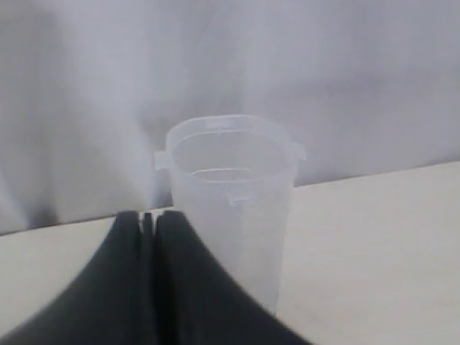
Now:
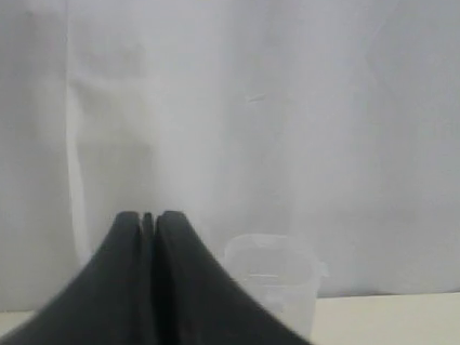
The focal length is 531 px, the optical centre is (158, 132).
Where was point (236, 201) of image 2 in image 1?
[175, 82]
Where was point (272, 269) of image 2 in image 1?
[229, 160]
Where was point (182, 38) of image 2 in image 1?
out of view
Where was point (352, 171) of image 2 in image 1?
[316, 31]
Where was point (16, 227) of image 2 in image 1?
out of view
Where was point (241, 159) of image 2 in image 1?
[179, 25]
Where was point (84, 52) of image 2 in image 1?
out of view
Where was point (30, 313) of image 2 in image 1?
out of view
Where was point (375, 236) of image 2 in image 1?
[341, 110]
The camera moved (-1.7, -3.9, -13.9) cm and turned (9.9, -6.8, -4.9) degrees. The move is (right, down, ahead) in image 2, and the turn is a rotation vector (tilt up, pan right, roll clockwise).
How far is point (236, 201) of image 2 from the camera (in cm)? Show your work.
Same point in image 1: (175, 82)
Lens distortion: small
Corrected for the turn = (175, 82) rotated by (-9.9, 6.8, 4.9) degrees = (239, 178)
Disparity in y = 178 - 201 = -23 px
Pixels from centre = 178 - 132 = 46 px
Depth = (focal length · move down - pixels from centre · move ahead) / disparity = (531 · (-3.9) - 46 · (-13.9)) / (-23) = (-2070.9 - (-639.4)) / (-23) = -1431.5 / (-23) = 62.2 cm
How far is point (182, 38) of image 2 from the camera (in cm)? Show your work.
Same point in image 1: out of view, so can't triangulate
Depth ≈ 54.5 cm
